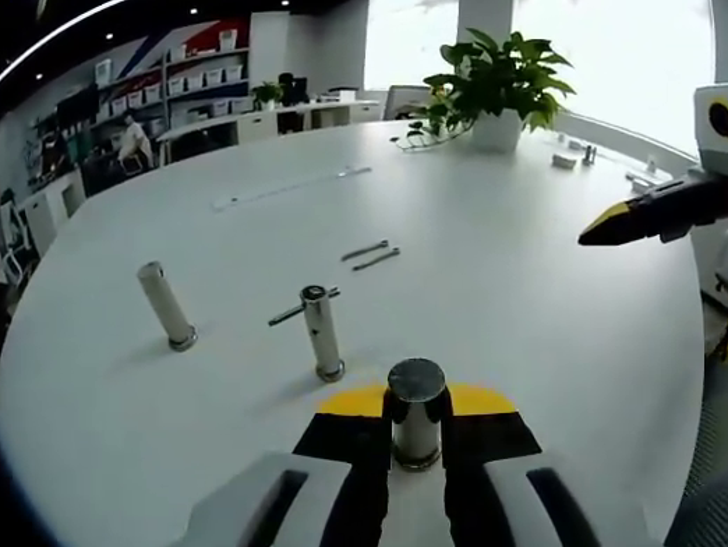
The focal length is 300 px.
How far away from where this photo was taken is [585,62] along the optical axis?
1.321 metres

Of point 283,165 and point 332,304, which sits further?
point 283,165

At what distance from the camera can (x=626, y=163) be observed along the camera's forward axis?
84.1 cm

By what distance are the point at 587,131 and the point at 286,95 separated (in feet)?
10.752

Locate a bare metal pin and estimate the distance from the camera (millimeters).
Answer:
(416, 410), 97 millimeters

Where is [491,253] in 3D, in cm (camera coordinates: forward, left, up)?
(28.2, -13.0, 2.0)

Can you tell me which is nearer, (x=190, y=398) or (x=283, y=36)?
(x=190, y=398)

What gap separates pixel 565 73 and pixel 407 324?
2.551 m

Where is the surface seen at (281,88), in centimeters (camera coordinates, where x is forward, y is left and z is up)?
(275.4, 101.5, 202.3)

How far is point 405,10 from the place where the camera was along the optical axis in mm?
2610

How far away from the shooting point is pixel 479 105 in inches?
23.65

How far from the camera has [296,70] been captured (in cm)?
443.3

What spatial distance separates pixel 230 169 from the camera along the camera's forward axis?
610 mm

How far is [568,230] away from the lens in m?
0.320

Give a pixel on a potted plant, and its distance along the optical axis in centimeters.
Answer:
[497,90], 57.8 centimeters

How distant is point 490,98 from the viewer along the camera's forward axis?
0.584 meters

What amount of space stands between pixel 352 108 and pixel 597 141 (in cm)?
245.7

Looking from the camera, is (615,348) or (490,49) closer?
(615,348)
